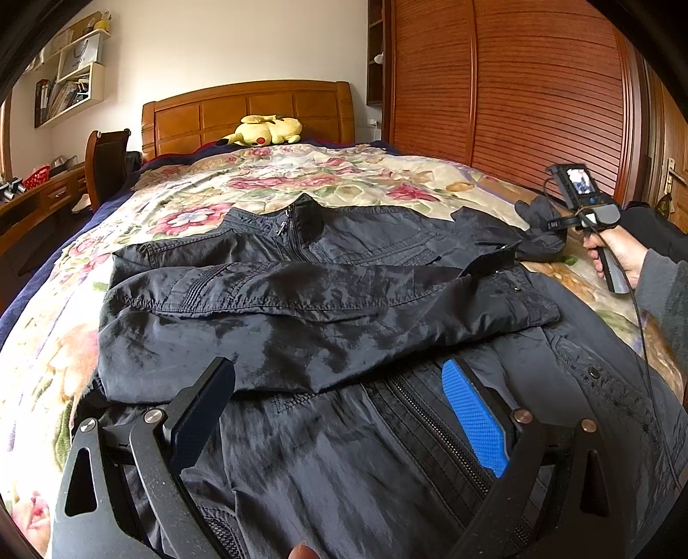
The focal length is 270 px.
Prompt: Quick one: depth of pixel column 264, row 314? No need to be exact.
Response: I'd say 9 in.

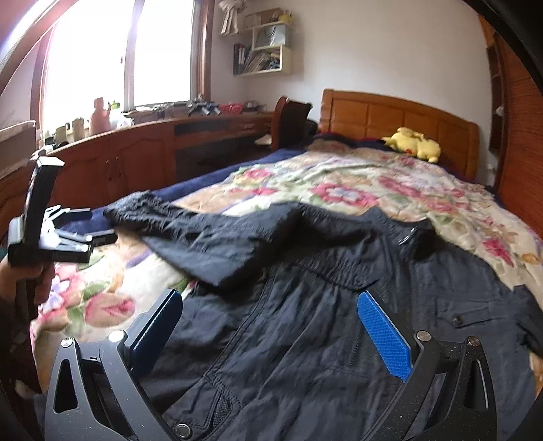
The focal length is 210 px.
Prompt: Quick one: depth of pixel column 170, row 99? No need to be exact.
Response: I'd say 52 in.

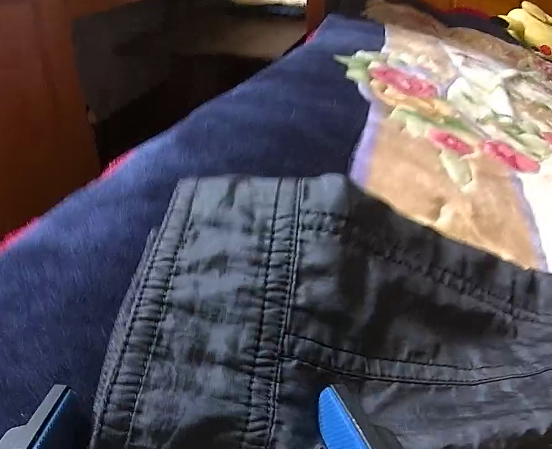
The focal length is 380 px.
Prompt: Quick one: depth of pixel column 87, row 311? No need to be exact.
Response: I'd say 5 in.

